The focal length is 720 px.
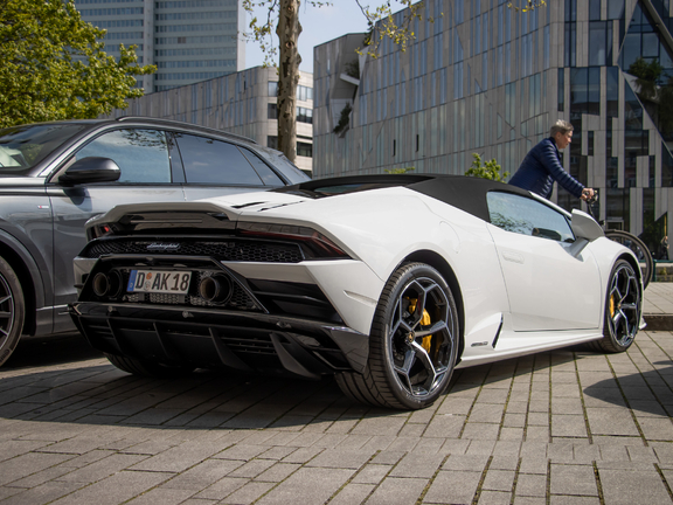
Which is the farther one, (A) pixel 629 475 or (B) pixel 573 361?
(B) pixel 573 361

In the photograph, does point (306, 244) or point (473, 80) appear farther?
point (473, 80)

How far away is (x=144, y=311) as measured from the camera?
136 inches

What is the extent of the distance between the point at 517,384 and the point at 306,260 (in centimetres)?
186

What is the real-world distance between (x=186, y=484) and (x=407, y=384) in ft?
4.45

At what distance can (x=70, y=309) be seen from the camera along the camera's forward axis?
382 centimetres

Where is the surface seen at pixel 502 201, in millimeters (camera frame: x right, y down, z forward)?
(1056, -322, 4554)

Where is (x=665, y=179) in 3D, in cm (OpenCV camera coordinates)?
(1954, -434, 4250)

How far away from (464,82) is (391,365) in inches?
1997

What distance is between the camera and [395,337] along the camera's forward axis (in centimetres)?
355

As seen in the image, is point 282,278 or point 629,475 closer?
point 629,475

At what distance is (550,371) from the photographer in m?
4.76

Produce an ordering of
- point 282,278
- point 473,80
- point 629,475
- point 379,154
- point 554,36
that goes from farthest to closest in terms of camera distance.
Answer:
1. point 379,154
2. point 473,80
3. point 554,36
4. point 282,278
5. point 629,475

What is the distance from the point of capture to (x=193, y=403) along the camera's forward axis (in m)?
3.82

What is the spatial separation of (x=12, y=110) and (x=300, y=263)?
1839 cm

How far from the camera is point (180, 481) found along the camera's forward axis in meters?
2.55

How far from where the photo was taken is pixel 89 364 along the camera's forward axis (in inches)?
204

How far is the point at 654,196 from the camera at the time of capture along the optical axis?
4267 centimetres

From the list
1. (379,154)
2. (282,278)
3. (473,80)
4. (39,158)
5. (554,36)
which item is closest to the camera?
(282,278)

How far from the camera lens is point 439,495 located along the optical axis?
237cm

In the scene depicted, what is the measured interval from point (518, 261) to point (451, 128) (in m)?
50.2

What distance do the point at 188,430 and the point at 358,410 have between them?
2.83ft

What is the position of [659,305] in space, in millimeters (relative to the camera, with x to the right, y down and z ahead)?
(3516, 579, 7788)
